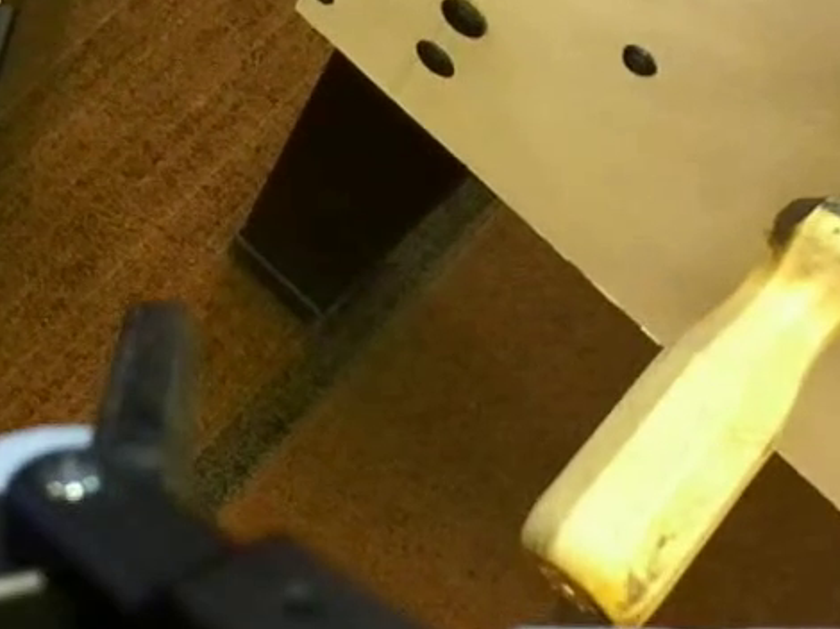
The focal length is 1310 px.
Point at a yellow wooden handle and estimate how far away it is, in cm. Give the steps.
Position in the image: (635, 501)
Edges: (656, 362), (771, 447)
Size in the image = √((771 − 656)² + (447 − 362)²) = 143 px
Physical size ≈ 3.4 cm
Depth = focal length × physical size ÷ size in the image = 1310 × 3.4 ÷ 143 = 31.1 cm
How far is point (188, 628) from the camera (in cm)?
9.0
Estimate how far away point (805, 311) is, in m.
0.34
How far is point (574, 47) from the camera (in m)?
0.49
